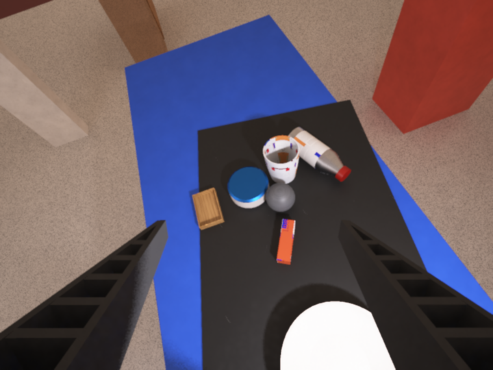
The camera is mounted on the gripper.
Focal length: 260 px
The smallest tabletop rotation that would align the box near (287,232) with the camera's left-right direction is 78 deg.
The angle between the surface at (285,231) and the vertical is 90 deg.
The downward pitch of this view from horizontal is 59 deg.
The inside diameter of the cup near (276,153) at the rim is 6 cm.
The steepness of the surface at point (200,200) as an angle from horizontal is 1 deg.
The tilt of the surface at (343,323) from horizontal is 33 deg.
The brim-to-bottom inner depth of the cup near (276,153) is 8 cm.
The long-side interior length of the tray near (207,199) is 8 cm.
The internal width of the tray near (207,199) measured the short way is 5 cm.
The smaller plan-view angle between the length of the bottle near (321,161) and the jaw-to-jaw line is 50 deg.
